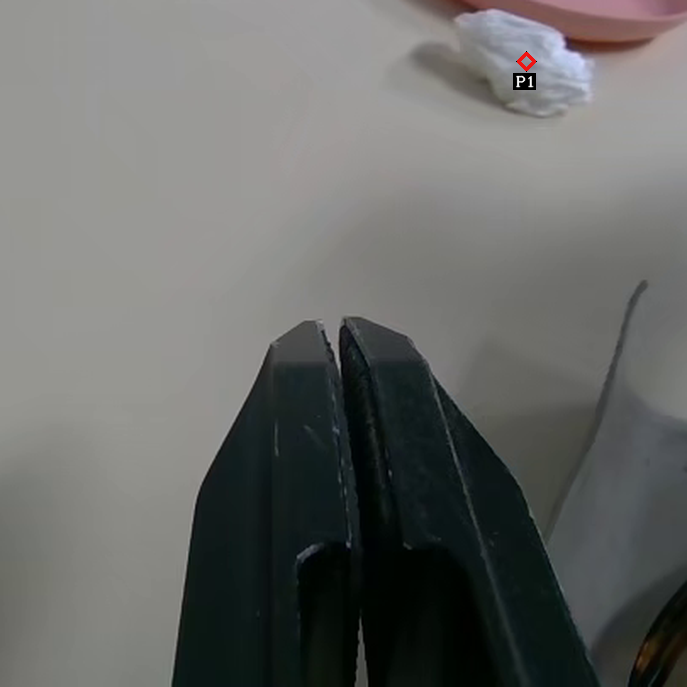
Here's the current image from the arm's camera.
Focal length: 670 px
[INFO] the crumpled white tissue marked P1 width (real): 41 millimetres
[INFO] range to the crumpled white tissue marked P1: 313 millimetres
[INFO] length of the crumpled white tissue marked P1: 68 millimetres
